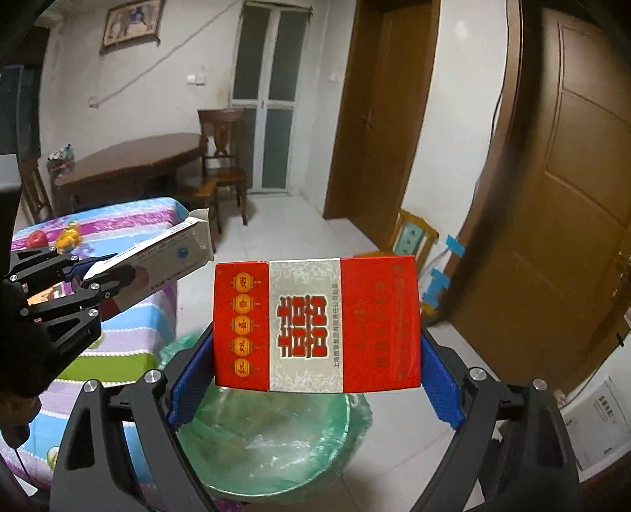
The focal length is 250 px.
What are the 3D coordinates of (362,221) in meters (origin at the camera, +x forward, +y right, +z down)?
(2.039, 0.394, -0.287)

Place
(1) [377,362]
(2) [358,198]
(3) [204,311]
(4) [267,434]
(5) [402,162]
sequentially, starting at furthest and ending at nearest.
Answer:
(2) [358,198], (5) [402,162], (3) [204,311], (4) [267,434], (1) [377,362]

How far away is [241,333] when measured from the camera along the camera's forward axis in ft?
0.309

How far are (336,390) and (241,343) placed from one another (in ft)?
0.140

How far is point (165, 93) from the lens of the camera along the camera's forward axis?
1.539 m

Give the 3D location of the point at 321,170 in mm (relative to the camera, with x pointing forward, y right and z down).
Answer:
(2171, 58, -787)

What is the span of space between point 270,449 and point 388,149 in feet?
5.801

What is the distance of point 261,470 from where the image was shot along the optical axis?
0.228m

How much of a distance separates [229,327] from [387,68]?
199.3 cm

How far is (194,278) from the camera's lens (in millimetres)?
1385

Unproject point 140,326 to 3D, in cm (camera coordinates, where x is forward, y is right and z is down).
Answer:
(28.0, -25.3, 10.0)

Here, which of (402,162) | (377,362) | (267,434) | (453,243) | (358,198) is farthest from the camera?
(358,198)

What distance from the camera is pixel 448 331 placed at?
1.236m

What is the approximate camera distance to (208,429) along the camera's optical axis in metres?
0.248

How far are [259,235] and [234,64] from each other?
1617 millimetres

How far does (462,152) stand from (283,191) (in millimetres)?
2041

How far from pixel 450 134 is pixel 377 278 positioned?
1.169 meters

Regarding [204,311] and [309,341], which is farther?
[204,311]

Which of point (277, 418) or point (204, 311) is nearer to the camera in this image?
point (277, 418)

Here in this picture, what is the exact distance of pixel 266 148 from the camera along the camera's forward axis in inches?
91.31

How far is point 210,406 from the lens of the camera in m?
0.273

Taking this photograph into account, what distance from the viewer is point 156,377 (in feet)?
0.210

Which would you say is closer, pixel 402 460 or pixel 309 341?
pixel 309 341
